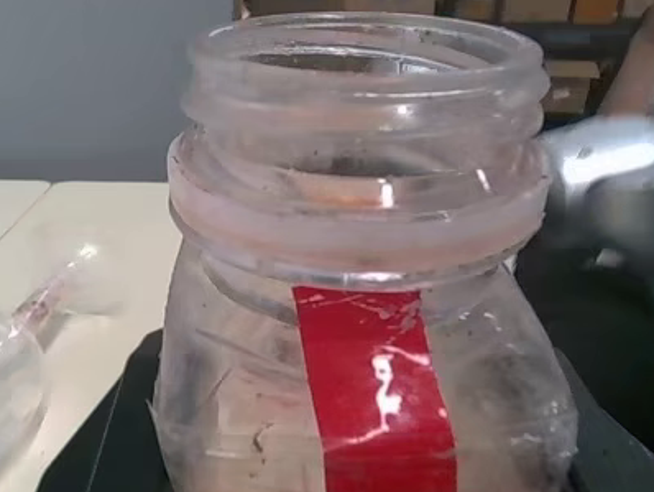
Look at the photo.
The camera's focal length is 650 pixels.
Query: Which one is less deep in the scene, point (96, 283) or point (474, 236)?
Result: Point (474, 236).
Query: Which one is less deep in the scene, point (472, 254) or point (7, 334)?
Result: Point (472, 254).
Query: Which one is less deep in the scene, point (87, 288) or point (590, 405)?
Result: Point (590, 405).
